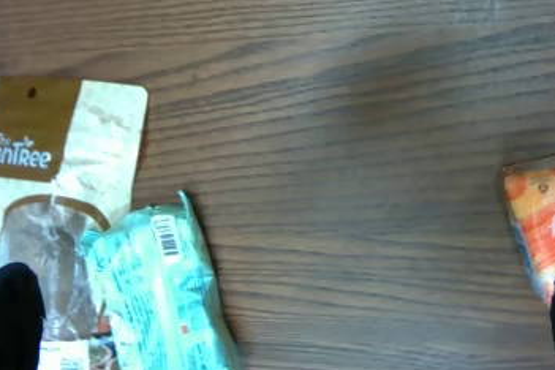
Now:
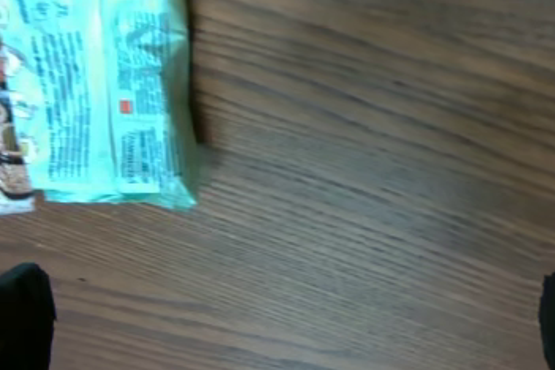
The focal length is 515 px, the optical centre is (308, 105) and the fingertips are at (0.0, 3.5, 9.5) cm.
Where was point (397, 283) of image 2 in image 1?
out of view
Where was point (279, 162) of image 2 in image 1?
[288, 342]
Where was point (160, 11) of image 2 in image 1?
[196, 266]
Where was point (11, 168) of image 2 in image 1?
out of view
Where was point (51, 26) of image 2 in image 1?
[134, 290]
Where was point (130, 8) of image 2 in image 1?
[178, 269]
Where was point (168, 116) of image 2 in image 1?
[212, 329]
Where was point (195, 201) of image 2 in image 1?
out of view
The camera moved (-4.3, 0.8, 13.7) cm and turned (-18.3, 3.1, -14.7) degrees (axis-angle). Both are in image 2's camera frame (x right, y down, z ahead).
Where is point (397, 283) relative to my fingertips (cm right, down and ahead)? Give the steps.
Same point in image 1: out of view, so can't triangulate
Depth by eye ~ 22.8 cm
Right of the camera = (x - centre x) * depth / focal length = (397 - 308) * 22.8 / 515 = 3.9 cm
Down from the camera = (y - centre y) * depth / focal length = (283 - 105) * 22.8 / 515 = 7.9 cm
From the fingertips = (right, down, depth) - fingertips = (3.9, 7.9, 22.8) - (0.0, 3.5, 9.5) = (3.9, 4.4, 13.3) cm
Between the fingers? no
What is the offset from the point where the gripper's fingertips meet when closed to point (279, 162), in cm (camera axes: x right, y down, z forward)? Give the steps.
Same point in image 1: (288, 342)
Lens distortion: small
Without the rotation = (288, 342) rotated by (18.3, -3.1, 14.7) degrees = (228, 150)
Disparity in x = 228 - 279 = -51 px
Pixels from centre = 228 - 308 = -80 px
Depth = (focal length * move right - pixels from centre * move ahead) / disparity = (515 * (-4.3) - (-80) * 13.7) / (-51) = (-2214.5 - (-1096)) / (-51) = -1118.5 / (-51) = 21.9 cm
Right of the camera = (x - centre x) * depth / focal length = (279 - 308) * 21.9 / 515 = -1.2 cm
Down from the camera = (y - centre y) * depth / focal length = (162 - 105) * 21.9 / 515 = 2.4 cm
From the fingertips = (right, down, depth) - fingertips = (-1.2, 2.4, 21.9) - (0.0, 3.5, 9.5) = (-1.2, -1.1, 12.4) cm
Between the fingers? no
